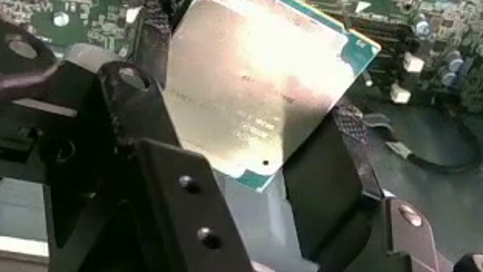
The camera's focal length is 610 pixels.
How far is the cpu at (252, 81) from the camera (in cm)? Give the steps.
Physical span ≈ 4.3 cm
Opposite edges: (170, 35), (321, 120)
Apparent span = √((321 − 170)² + (120 − 35)²) = 173 px
Depth = focal length × physical span / apparent span = 610 × 4.3 / 173 = 15.2 cm
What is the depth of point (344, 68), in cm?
14.5
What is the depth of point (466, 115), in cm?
35.3
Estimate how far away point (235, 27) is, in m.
0.14
